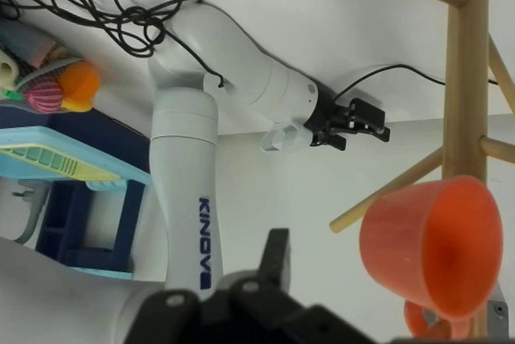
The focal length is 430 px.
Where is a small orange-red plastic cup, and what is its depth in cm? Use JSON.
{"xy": [424, 237], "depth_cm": 17.0}
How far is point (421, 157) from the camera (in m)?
0.732
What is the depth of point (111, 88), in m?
0.731
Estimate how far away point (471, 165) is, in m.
0.222
